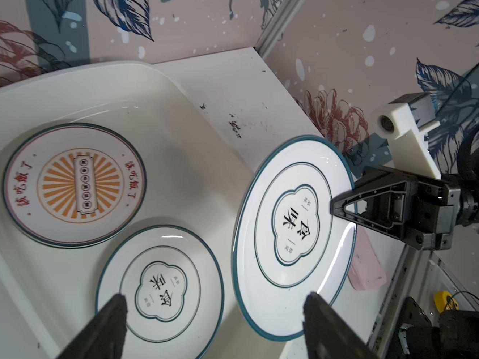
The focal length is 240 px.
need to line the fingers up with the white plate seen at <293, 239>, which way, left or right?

Right.

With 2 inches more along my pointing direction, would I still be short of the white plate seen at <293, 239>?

Yes.

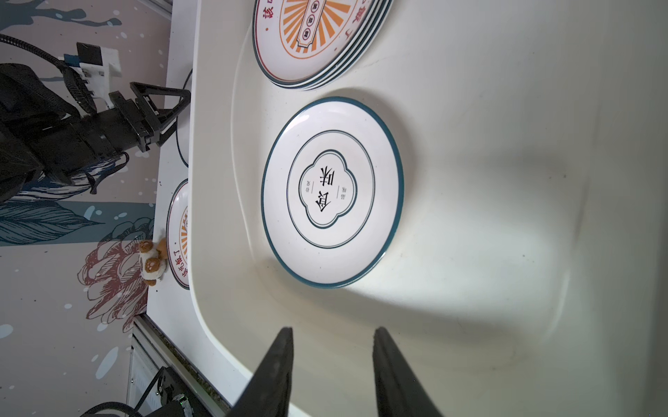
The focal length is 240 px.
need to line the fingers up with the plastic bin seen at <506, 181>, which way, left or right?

Right.

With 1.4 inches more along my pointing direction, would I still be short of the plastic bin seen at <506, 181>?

Yes.

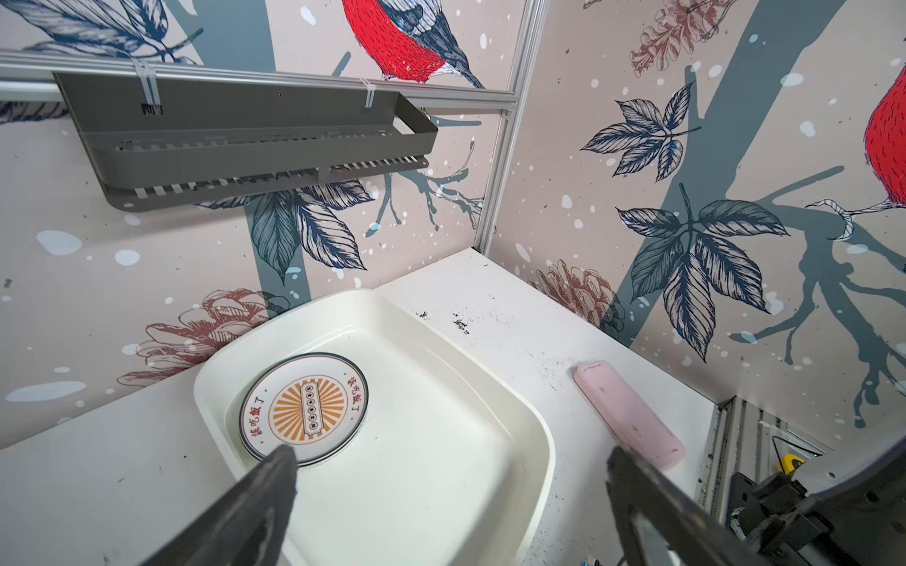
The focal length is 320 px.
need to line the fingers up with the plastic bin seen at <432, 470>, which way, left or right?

Left.

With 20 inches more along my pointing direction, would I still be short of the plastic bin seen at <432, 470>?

No.

